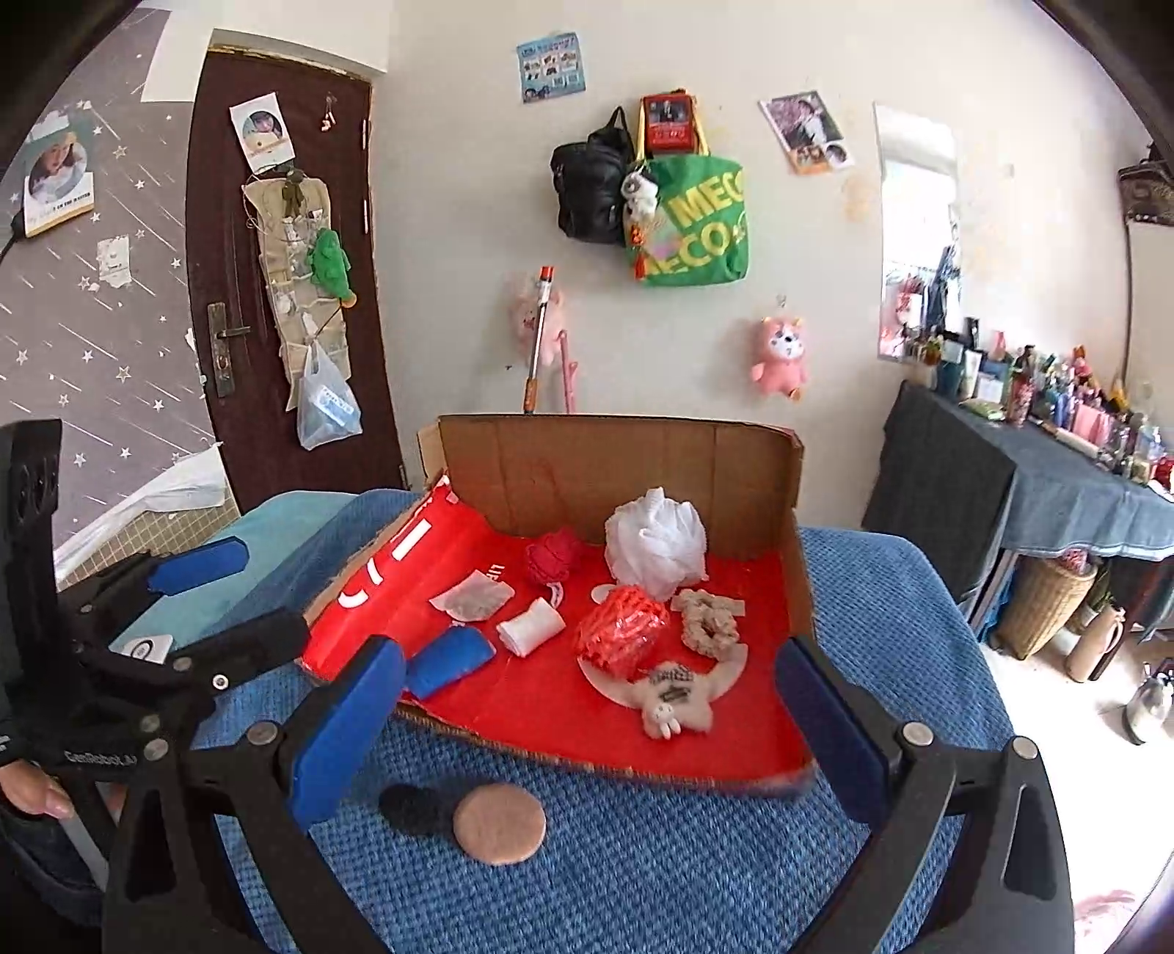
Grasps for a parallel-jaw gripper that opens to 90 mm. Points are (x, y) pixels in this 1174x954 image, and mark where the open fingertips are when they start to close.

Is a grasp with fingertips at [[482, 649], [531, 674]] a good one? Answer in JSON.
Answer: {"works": false, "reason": "misses"}

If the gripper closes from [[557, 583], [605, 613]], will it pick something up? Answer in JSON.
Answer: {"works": false, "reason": "misses"}

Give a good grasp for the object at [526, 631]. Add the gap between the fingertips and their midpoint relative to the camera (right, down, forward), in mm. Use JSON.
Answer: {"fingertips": [[491, 658], [570, 612]], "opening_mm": 79, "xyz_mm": [-44, 99, 345]}

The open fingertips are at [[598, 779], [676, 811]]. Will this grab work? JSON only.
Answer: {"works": false, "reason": "finger_hits_object"}

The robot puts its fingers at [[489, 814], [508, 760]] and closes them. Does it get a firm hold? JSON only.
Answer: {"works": false, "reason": "off_balance"}

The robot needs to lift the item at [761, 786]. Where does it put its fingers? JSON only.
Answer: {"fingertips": [[570, 821], [656, 763]]}

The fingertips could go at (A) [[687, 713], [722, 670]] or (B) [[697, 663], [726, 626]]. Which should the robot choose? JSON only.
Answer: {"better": "B", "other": "misses"}

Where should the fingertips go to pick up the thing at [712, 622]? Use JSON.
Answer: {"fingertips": [[691, 663], [742, 639]]}

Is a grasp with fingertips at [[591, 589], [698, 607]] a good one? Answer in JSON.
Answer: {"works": false, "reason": "misses"}

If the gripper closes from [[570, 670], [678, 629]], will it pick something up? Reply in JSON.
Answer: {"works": true}

